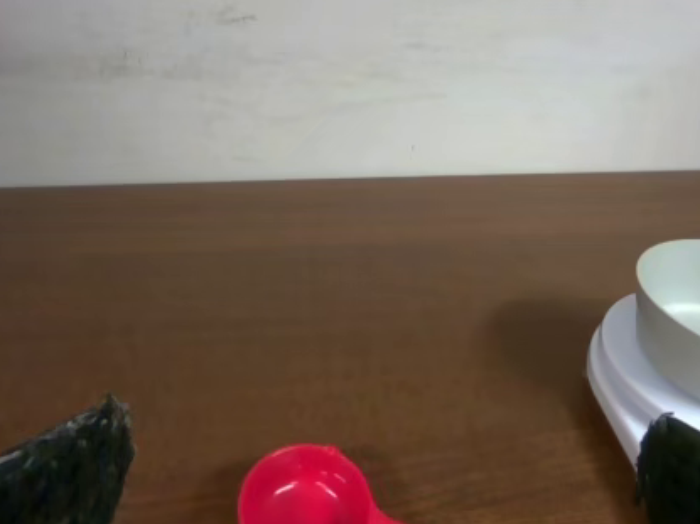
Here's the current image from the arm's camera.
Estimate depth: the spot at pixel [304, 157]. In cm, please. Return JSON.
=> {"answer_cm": 61.2}
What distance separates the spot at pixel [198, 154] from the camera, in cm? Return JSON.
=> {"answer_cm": 60.2}
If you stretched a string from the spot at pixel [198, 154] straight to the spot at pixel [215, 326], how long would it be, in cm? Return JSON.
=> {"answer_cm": 26.8}
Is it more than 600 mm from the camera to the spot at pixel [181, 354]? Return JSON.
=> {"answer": false}
